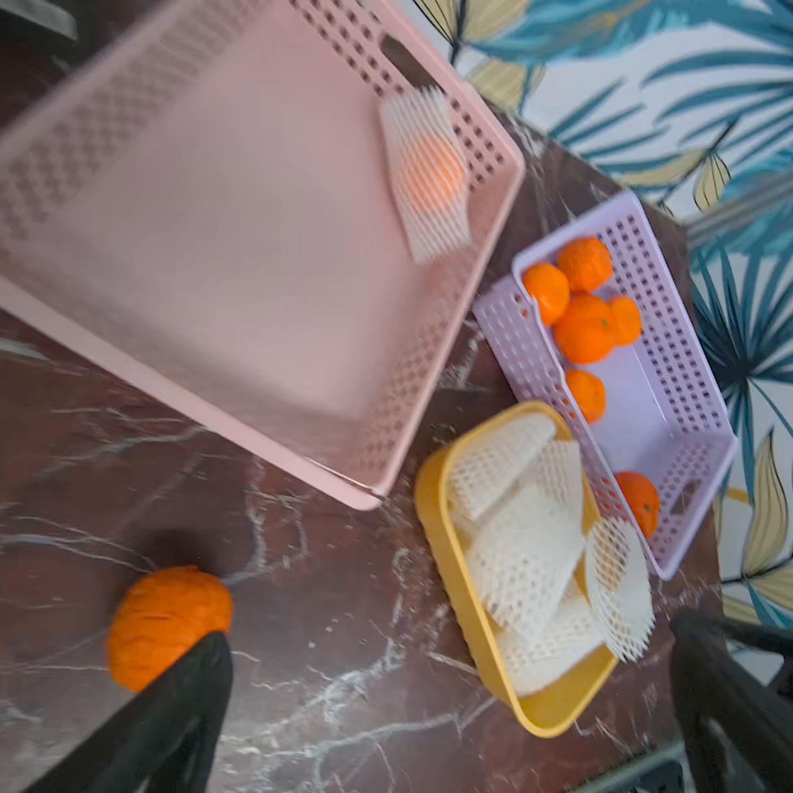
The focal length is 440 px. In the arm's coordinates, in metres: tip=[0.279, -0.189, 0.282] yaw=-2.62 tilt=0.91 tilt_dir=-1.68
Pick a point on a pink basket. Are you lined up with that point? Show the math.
Pink basket: pixel (414, 384)
Where the gripper would land if it went straight down: (215, 547)
Offset right in the picture ≈ 0.114 m
Offset up in the picture ≈ 0.110 m
Picture right, in the arm's axes = (cos(yaw), sin(yaw)) = (cos(-2.62), sin(-2.62)) = (-0.867, -0.498)
Picture up, in the arm's axes = (-sin(yaw), cos(yaw)) = (0.498, -0.867)
Move = offset right * picture right + offset up * picture up = 0.114 * (-0.867, -0.498) + 0.110 * (0.498, -0.867) = (-0.044, -0.152) m
Goal = tip + move = (0.279, -0.189) + (-0.044, -0.152) = (0.235, -0.341) m
Length of the move = sqrt((-0.044)^2 + (-0.152)^2) = 0.158 m
Lined up (within 0.02 m)? 0.158 >= 0.02, so no
